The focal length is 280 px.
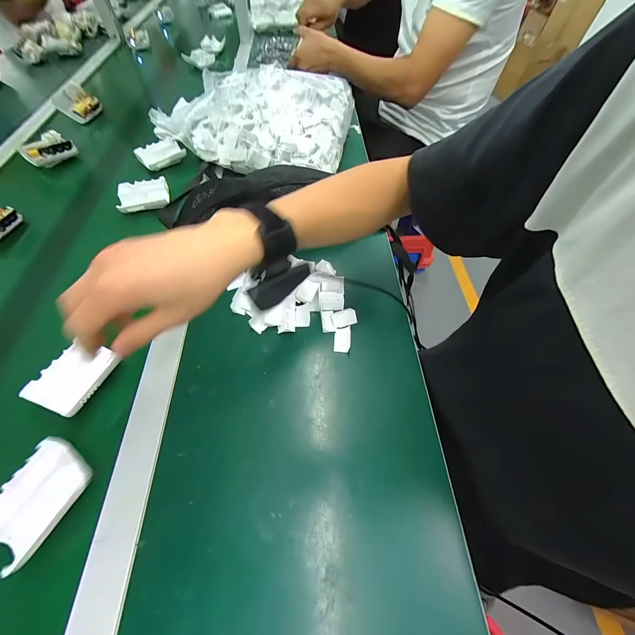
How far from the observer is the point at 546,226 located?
19.5cm

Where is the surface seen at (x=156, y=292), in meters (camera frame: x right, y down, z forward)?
(-0.119, -0.019, 0.205)

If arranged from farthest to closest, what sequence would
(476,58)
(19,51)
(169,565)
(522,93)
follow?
1. (19,51)
2. (476,58)
3. (169,565)
4. (522,93)

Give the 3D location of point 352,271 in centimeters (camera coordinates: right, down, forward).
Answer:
(6.0, -7.9, 47.0)

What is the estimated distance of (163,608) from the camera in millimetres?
229

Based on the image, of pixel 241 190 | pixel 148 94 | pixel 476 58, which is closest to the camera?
pixel 241 190

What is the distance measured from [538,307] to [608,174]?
0.277 ft

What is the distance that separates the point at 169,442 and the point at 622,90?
0.430 meters

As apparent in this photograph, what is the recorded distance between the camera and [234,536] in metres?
0.255

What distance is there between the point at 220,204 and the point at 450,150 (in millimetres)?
299

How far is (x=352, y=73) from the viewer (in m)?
0.714

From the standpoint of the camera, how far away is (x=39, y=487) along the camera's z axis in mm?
251

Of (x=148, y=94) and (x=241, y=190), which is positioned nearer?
(x=241, y=190)

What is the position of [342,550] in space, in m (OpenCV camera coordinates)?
(0.022, 0.212, 0.250)

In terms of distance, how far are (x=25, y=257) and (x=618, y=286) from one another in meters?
0.721

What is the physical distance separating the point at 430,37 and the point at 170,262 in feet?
2.538

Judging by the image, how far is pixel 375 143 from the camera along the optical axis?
80.9 centimetres

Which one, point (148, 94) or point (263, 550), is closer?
point (263, 550)

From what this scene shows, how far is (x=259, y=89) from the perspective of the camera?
0.542 m

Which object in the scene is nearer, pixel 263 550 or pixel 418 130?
pixel 263 550

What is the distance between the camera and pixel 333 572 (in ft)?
0.796

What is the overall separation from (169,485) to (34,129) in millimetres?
853

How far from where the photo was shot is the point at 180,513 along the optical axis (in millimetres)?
263
